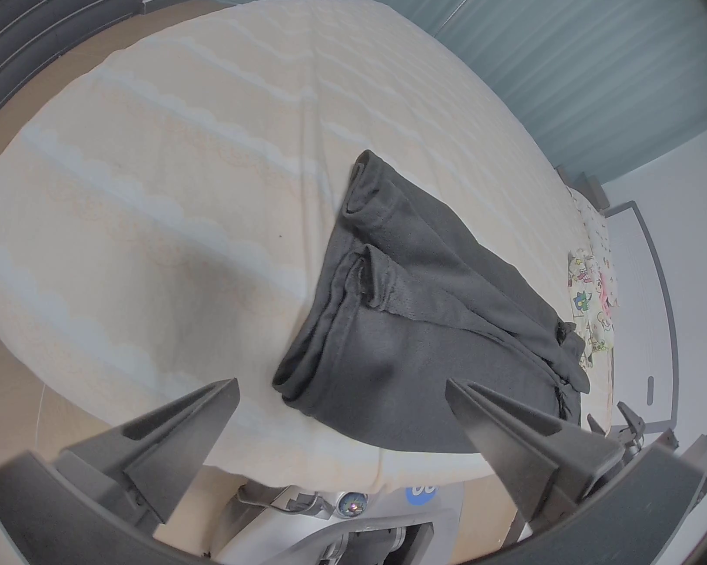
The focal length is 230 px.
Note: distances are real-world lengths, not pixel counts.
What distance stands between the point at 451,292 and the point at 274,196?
0.153 meters

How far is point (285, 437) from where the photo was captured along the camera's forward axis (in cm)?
10.6

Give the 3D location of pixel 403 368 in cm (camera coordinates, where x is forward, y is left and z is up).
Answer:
(14.4, -3.4, -5.7)

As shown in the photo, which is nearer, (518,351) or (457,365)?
(457,365)

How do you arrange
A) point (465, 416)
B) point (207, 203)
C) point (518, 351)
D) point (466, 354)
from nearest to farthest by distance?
point (465, 416), point (207, 203), point (466, 354), point (518, 351)

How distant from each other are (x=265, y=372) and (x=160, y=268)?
0.254 feet

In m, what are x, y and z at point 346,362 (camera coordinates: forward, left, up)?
(0.126, 0.004, -0.046)

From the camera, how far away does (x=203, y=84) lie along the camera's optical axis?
0.398 ft

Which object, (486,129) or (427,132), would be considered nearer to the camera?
(427,132)

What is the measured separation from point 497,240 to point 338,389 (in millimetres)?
273

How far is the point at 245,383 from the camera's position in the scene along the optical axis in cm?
10.2

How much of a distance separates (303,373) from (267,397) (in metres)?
0.023

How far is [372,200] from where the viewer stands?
15.4cm

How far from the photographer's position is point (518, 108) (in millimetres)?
1032

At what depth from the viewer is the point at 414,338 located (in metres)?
0.153

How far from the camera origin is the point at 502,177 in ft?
1.159

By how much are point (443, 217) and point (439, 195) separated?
0.036m

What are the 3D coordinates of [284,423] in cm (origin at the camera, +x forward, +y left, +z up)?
(10.7, 3.6, -7.6)

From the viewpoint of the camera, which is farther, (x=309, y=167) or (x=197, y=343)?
(x=309, y=167)

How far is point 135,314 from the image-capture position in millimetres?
82

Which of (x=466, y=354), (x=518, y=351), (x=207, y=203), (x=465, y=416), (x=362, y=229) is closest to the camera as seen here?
(x=465, y=416)

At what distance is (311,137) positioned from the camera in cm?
16.1
